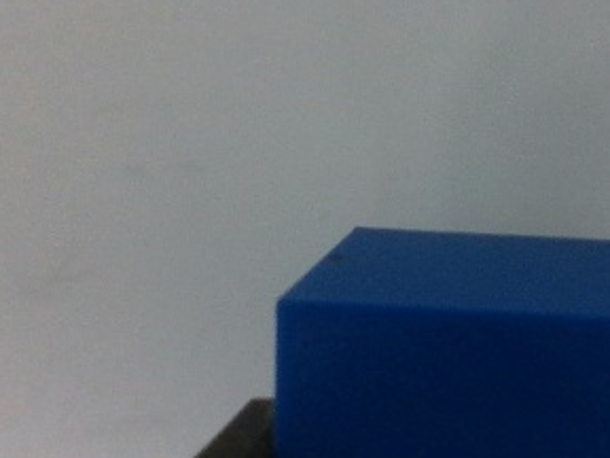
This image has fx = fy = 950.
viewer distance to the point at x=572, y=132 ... 154 millimetres
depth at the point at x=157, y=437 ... 176 millimetres
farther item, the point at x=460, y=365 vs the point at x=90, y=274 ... the point at x=90, y=274
